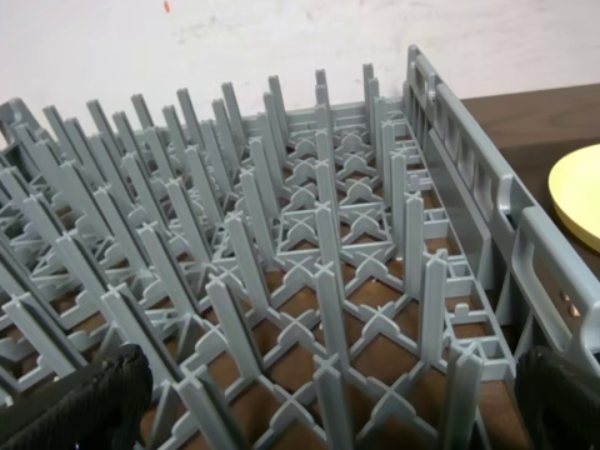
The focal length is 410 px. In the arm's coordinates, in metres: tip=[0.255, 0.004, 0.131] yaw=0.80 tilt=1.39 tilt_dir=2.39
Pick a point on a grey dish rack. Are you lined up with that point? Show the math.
Grey dish rack: pixel (299, 250)
Spot straight below the gripper: below the image
Error right in the image ≈ -0.038 m
Error up in the image ≈ 0.191 m
Image right, in the arm's axes = (cos(yaw), sin(yaw)) = (cos(0.80), sin(0.80)) = (0.697, 0.717)
Image up, in the arm's axes = (-sin(yaw), cos(yaw)) = (-0.717, 0.697)
Move = error right × image right + error up × image up = -0.038 × (0.697, 0.717) + 0.191 × (-0.717, 0.697) = (-0.163, 0.106) m
Target = tip + move = (0.255, 0.004) + (-0.163, 0.106) = (0.092, 0.110) m
Distance to move = √((-0.163)² + 0.106²) = 0.194 m
Lined up (within 0.02 m)? 0.194 ≥ 0.02, so no
